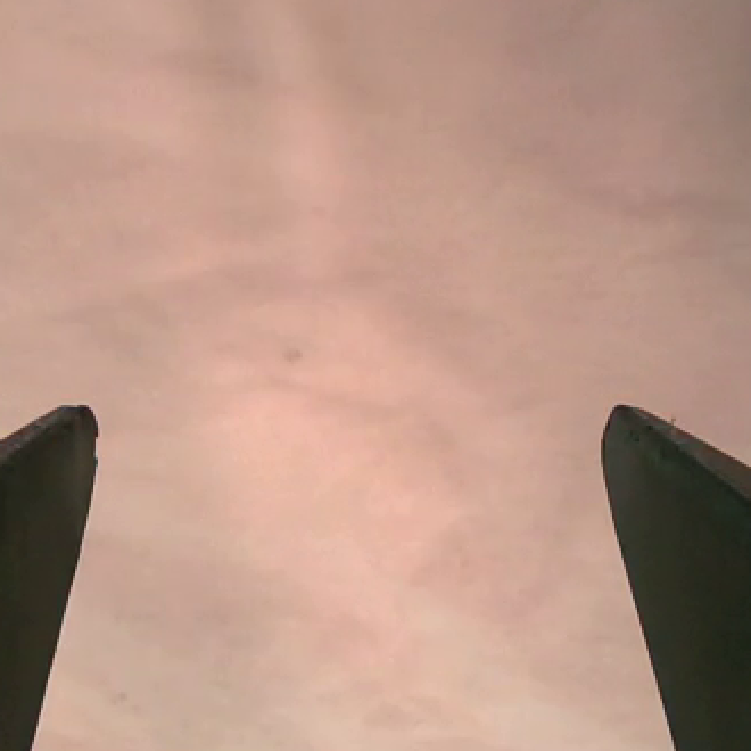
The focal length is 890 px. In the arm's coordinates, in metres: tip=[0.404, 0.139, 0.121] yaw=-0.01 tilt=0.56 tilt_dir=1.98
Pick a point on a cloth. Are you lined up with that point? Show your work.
Cloth: pixel (431, 114)
Spot straight below the gripper: (450, 242)
Gap right in the image ≈ -0.005 m
Gap up in the image ≈ 0.036 m
Image right, in the arm's axes = (cos(yaw), sin(yaw)) = (cos(-0.01), sin(-0.01)) = (1.000, -0.010)
Image up, in the arm's axes = (-sin(yaw), cos(yaw)) = (0.010, 1.000)
Move = gap right × image right + gap up × image up = -0.005 × (1.000, -0.010) + 0.036 × (0.010, 1.000) = (-0.005, 0.036) m
Goal = tip + move = (0.404, 0.139) + (-0.005, 0.036) = (0.399, 0.175) m
Distance to move = √((-0.005)² + 0.036²) = 0.036 m
Lined up (within 0.02 m)? 0.036 ≥ 0.02, so no
